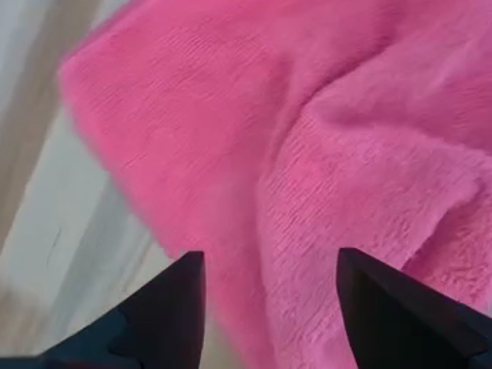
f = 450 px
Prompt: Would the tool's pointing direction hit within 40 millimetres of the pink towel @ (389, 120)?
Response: No.

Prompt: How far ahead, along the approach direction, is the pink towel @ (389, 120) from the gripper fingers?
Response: 4.5 inches forward.

